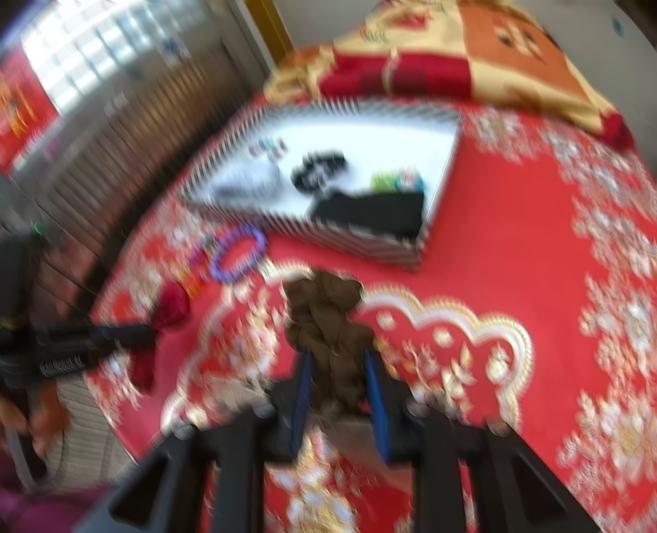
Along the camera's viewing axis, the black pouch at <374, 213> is 207 mm out.
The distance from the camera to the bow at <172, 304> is 194 mm.
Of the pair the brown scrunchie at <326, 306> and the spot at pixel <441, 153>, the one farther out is the spot at pixel <441, 153>.
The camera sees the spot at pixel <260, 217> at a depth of 255 mm.
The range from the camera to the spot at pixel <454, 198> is 236 mm.
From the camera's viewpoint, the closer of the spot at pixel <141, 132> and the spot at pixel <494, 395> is the spot at pixel <494, 395>.
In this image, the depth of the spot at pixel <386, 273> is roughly 214 mm.
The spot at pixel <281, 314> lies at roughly 222 mm from the camera.
